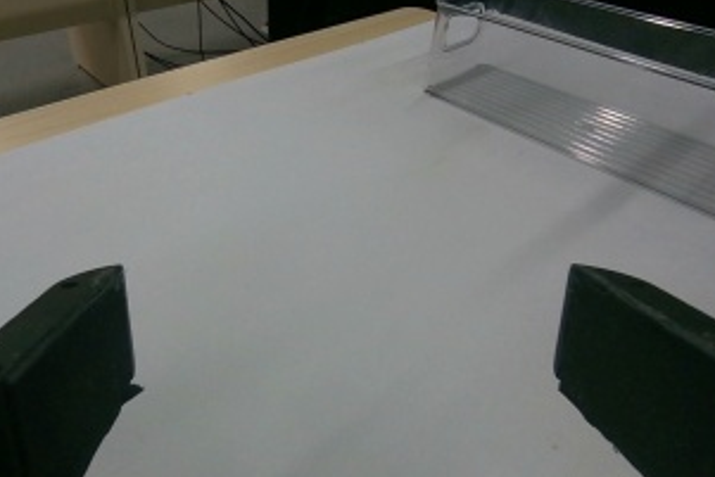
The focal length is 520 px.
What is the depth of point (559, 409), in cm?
21.7
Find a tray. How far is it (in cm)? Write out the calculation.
Pixel: (635, 100)
Endpoints: (607, 171), (644, 15)
Size in pixels = sqrt((644 - 607)^2 + (171 - 15)^2) = 160 px
Actual size: about 10.9 cm
Distance from the camera = focal length * actual size / size in pixels = 520 * 10.9 / 160 = 35.4 cm
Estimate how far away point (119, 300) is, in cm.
8.8
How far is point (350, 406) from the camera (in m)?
0.214
